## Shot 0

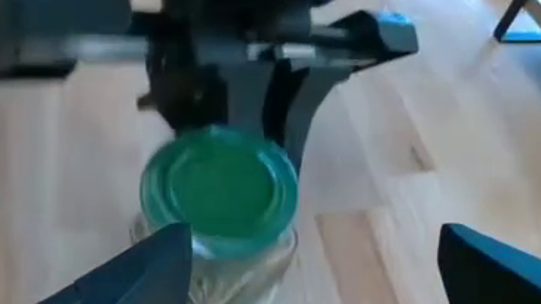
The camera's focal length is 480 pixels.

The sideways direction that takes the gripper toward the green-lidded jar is left.
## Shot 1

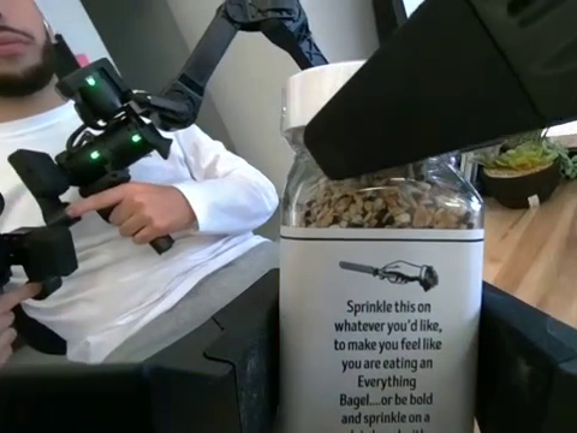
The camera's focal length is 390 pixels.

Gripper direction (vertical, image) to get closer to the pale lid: up.
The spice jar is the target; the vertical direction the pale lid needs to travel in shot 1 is down.
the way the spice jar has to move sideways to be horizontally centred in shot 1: left.
